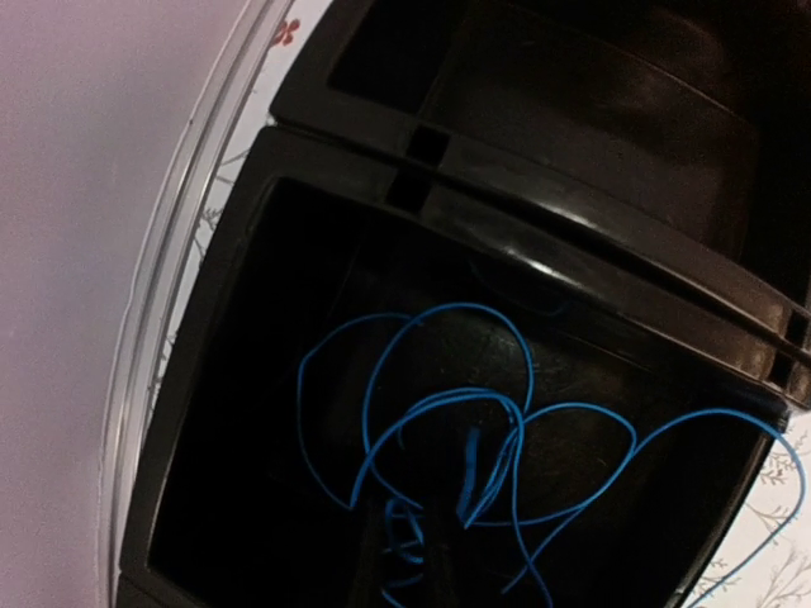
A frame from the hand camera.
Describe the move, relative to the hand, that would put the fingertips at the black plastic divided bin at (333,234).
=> 2.0 cm left, 5.0 cm up, 5.8 cm forward
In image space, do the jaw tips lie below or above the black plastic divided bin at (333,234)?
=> below
